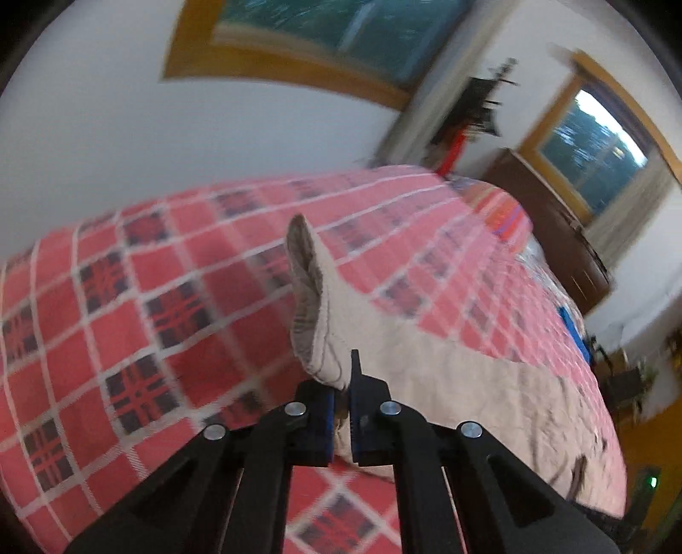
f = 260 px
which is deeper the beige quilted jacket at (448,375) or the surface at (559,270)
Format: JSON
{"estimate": "surface at (559,270)"}

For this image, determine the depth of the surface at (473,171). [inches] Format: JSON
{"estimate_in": 84.6}

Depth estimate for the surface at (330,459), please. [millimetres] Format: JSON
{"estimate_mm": 64}

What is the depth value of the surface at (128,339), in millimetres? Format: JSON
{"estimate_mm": 123}

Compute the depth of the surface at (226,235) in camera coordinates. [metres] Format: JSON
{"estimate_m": 0.207}

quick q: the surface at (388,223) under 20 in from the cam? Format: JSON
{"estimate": true}

